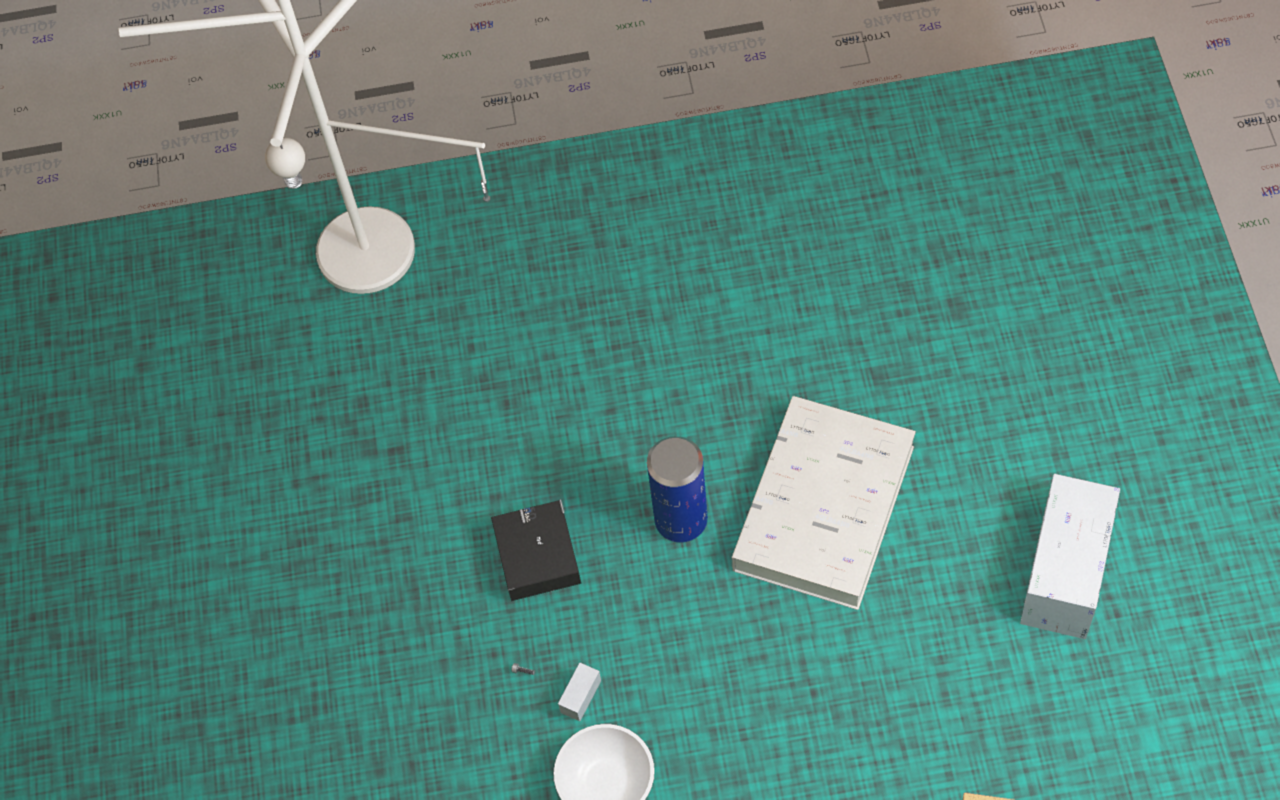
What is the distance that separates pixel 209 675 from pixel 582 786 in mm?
385

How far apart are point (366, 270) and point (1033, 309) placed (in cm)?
70.3

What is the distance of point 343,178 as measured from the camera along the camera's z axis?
2125 mm

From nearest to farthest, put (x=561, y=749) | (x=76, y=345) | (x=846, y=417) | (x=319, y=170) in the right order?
(x=561, y=749)
(x=846, y=417)
(x=76, y=345)
(x=319, y=170)

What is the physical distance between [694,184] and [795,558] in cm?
47.2

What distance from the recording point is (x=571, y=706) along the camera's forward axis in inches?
77.51

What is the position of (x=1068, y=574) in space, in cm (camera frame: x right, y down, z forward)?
(39.8, 16.2, 194.5)

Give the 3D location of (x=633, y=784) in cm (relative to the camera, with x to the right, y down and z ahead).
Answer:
(-0.6, 35.8, 194.9)

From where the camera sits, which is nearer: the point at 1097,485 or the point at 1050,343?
the point at 1097,485

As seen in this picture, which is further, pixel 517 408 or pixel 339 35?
pixel 339 35

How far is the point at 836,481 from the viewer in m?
2.054

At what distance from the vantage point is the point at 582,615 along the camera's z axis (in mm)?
2039

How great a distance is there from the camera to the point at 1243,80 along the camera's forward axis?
3.073 meters

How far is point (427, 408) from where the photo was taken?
7.087 feet

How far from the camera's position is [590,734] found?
1955 mm

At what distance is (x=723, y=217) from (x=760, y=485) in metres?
0.341

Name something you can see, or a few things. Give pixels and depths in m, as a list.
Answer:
- can (677, 489): 1.960 m
- block (579, 692): 1.975 m

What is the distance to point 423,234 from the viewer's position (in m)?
2.263
